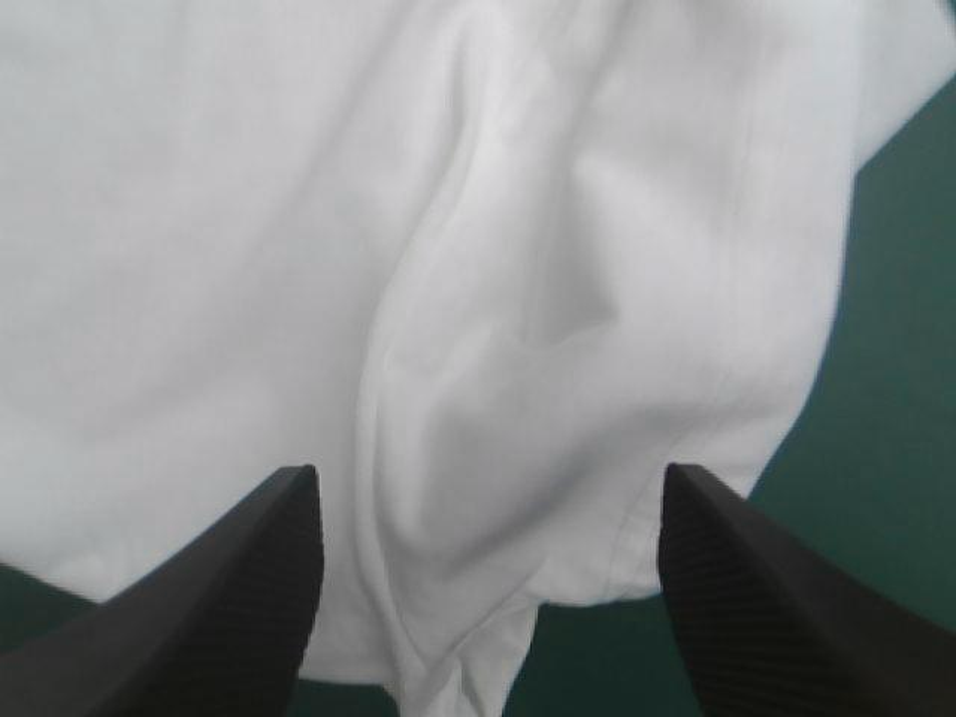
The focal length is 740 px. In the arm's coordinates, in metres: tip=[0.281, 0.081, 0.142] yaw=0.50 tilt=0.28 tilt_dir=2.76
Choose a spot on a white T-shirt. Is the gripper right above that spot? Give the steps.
White T-shirt: at (486, 260)
Where the gripper would land: (527, 413)
Gap right in the picture: about -0.012 m
Gap up in the picture: about 0.038 m
Picture right, in the arm's axes = (cos(yaw), sin(yaw)) = (cos(0.50), sin(0.50)) = (0.878, 0.479)
Picture up, in the arm's axes = (-sin(yaw), cos(yaw)) = (-0.479, 0.878)
Move = gap right * picture right + gap up * picture up = -0.012 * (0.878, 0.479) + 0.038 * (-0.479, 0.878) = (-0.029, 0.028) m
New position = tip + move = (0.281, 0.081) + (-0.029, 0.028) = (0.252, 0.109) m
Distance to move = sqrt((-0.029)^2 + 0.028^2) = 0.040 m
Lined up (within 0.02 m)? 0.040 >= 0.02, so no
